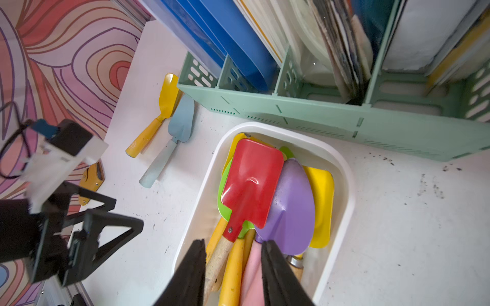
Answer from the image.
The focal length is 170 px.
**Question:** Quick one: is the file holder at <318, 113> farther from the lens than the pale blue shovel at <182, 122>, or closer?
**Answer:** closer

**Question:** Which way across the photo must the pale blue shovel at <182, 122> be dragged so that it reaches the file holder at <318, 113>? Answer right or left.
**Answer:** right

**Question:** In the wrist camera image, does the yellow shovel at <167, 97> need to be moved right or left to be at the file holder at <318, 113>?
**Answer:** right

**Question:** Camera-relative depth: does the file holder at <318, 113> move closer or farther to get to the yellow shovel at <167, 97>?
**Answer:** farther

